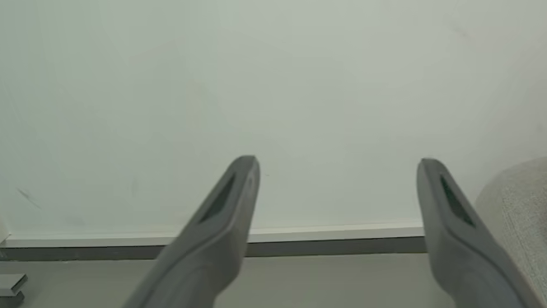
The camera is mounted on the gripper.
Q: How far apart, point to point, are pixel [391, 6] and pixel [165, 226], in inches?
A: around 24.8in
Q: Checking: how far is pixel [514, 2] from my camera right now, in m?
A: around 0.512m
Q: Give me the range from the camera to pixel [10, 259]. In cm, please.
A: around 103.3cm
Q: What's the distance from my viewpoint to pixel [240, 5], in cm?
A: around 62.4cm
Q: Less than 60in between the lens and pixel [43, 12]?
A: yep
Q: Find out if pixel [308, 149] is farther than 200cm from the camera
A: nope
